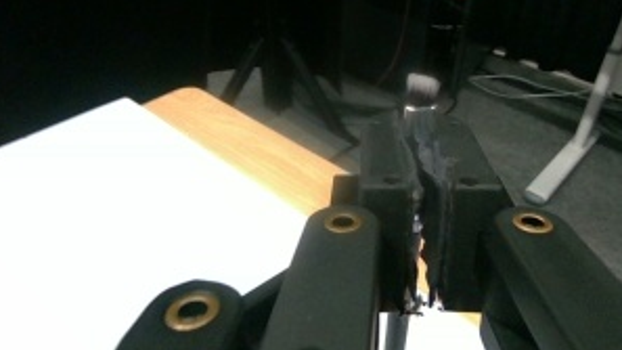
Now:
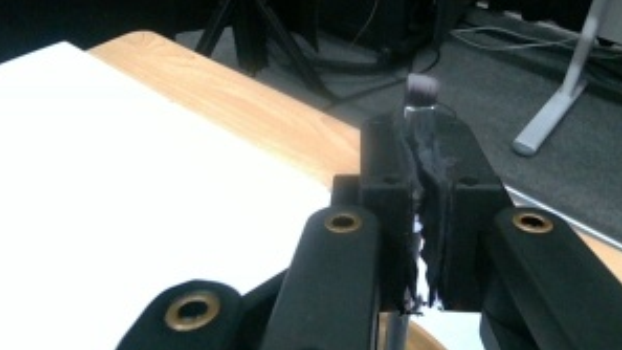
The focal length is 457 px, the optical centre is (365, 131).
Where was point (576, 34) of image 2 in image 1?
[591, 86]
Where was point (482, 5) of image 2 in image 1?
[500, 53]
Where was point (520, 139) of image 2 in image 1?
[532, 187]
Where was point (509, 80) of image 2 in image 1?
[523, 129]
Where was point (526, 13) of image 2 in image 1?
[542, 63]
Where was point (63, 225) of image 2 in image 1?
[130, 266]
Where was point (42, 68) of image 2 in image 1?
[108, 121]
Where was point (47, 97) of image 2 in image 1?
[113, 149]
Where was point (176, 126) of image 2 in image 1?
[222, 181]
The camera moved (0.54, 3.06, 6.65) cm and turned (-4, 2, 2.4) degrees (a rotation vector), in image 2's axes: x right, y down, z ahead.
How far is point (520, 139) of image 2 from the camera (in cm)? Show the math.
Match in image 1: (532, 187)
Lens distortion: small
Without the rotation = (532, 187) rotated by (4, -2, -2.4) degrees = (515, 148)
Shift in y = 148 - 139 = 9 px, too small to triangulate
Depth by eye ≈ 133.2 cm
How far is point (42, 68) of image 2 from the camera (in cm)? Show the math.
Match in image 1: (108, 121)
Lens distortion: small
Without the rotation = (108, 121) rotated by (4, -2, -2.4) degrees = (85, 100)
Shift in x = 85 - 42 = 43 px
Pixels from centre = 85 - 365 = -280 px
Depth = (focal length · move right - pixels from centre · move ahead) / shift = (457 · 0.54 - (-280) · 6.65) / 43 = (246.78 - (-1862)) / 43 = 2108.78 / 43 = 49.0 cm
